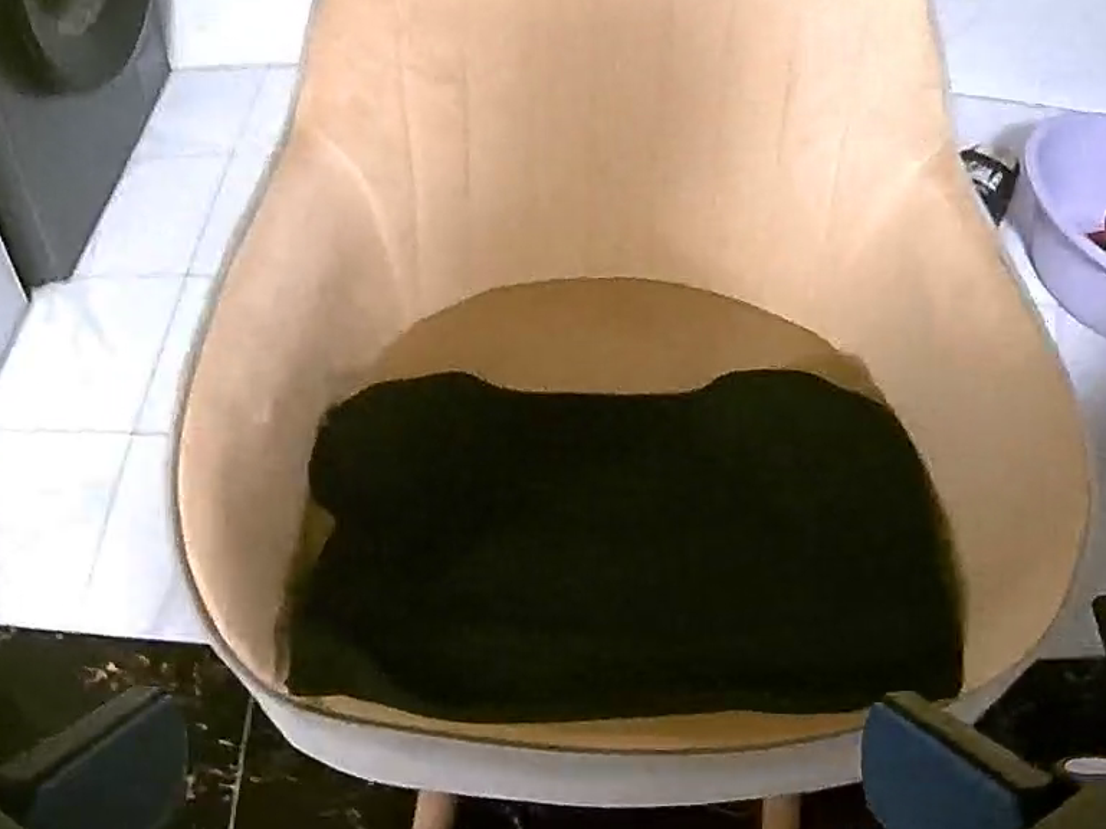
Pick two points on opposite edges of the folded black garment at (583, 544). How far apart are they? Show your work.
Real size ≈ 40.6 cm
Endpoints: (322, 546), (949, 543)
Size in the image = √((949 − 322)² + (546 − 543)²) = 627 px
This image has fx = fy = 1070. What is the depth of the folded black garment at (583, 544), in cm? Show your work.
Distance = focal length × real size / size in the image = 1070 × 40.6 / 627 = 69.3 cm
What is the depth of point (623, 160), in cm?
75.5
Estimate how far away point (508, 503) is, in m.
0.685
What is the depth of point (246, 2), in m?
1.696
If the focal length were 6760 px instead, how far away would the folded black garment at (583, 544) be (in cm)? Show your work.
Distance = focal length × real size / size in the image = 6760 × 40.6 / 627 = 437.7 cm
